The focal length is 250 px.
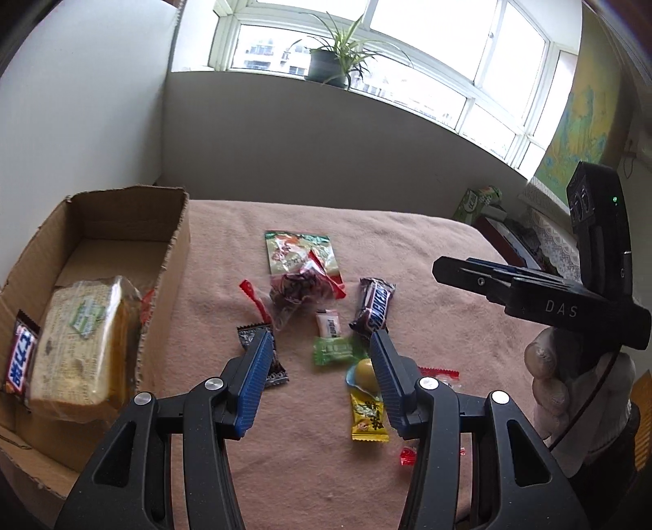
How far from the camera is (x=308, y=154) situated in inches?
27.35

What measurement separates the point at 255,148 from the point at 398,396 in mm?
729

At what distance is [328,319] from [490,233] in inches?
34.00

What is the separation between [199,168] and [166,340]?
65.5cm

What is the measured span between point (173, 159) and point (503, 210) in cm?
124.9

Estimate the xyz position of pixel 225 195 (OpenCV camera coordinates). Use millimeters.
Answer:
(-302, -238, 729)

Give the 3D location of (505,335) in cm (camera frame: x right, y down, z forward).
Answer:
(25.1, 8.8, 26.7)

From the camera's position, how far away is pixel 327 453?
142mm

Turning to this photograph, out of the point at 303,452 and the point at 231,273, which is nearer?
the point at 303,452

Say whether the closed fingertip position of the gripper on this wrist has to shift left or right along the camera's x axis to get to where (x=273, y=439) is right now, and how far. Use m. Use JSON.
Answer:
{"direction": "left", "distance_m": 0.033}

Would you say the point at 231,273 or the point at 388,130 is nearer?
the point at 231,273

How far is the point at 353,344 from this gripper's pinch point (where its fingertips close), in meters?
0.089

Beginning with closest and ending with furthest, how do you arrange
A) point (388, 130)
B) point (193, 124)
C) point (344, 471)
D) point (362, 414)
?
point (344, 471), point (362, 414), point (193, 124), point (388, 130)

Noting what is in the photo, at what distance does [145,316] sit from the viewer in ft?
0.463

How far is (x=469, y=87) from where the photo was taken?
115.4cm

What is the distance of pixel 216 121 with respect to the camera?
56.3cm

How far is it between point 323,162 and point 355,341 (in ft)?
2.114

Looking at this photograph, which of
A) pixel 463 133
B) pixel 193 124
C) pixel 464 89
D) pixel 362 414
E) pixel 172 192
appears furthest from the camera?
pixel 463 133

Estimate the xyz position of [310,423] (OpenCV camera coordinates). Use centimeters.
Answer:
(-0.8, 10.9, 15.7)

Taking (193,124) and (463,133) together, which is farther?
(463,133)

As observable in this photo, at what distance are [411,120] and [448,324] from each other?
2.254 feet

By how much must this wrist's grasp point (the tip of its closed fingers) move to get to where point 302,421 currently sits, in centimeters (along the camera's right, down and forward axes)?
(-1.3, 7.3, 2.6)

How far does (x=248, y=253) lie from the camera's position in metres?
0.262

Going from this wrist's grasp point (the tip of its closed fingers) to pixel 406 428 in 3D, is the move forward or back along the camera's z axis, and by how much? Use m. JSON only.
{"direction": "back", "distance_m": 0.067}

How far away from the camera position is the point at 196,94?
19.33 inches

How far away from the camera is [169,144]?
56.6cm

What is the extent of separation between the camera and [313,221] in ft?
1.106
